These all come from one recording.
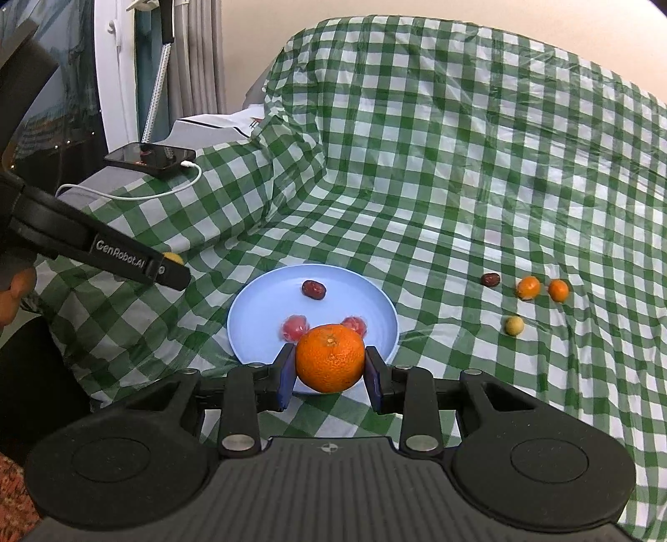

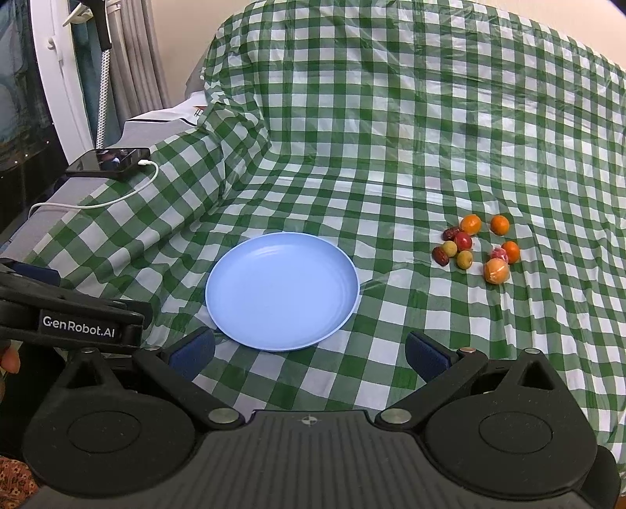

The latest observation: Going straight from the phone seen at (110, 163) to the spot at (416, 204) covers 533 mm.
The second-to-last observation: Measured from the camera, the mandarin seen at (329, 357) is 128 mm away.
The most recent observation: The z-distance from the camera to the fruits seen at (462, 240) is 417 mm.
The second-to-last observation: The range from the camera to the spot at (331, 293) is 414 mm.
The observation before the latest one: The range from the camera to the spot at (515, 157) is 513 mm.
